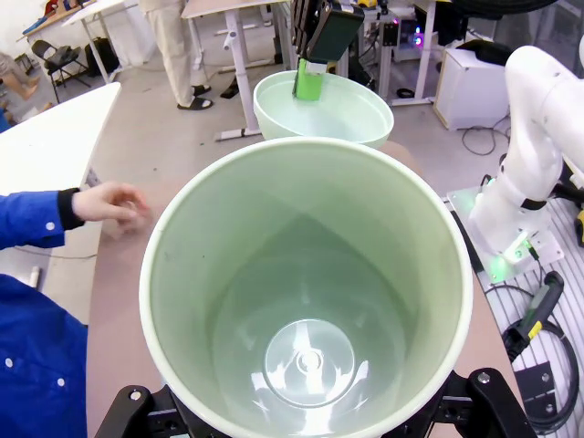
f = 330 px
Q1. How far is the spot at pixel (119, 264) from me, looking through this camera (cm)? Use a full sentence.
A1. The spot at pixel (119, 264) sits 50.0 centimetres from the camera.

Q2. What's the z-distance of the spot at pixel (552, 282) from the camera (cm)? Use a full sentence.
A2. The estimated depth of the spot at pixel (552, 282) from the camera is 50.7 centimetres.

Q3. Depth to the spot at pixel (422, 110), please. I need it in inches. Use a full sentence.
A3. From the viewpoint of this photo, the spot at pixel (422, 110) is 84.0 inches away.

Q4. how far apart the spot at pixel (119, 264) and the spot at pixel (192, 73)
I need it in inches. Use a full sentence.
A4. As the crow flies, the spot at pixel (119, 264) to the spot at pixel (192, 73) is 104.7 inches.

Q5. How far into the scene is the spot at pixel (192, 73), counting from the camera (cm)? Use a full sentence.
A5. The camera sees the spot at pixel (192, 73) at a depth of 267.0 centimetres.

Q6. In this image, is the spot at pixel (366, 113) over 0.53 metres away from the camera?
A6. no

